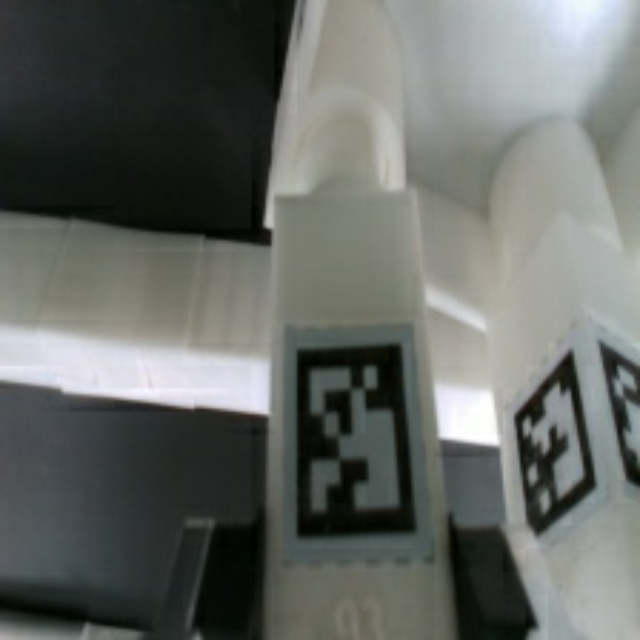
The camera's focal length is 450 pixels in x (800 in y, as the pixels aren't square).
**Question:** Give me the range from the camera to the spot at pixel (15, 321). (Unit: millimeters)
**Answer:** It's roughly 149 millimeters from the lens.

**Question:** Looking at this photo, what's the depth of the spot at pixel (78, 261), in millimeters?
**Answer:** Its depth is about 159 millimeters.

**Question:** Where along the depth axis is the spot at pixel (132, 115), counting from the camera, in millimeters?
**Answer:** The camera is 145 millimeters from the spot at pixel (132, 115).

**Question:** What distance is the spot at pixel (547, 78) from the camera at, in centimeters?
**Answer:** 13.1 centimeters.

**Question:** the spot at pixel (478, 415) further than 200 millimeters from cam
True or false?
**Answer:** False

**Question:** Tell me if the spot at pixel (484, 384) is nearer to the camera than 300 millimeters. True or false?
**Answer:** True

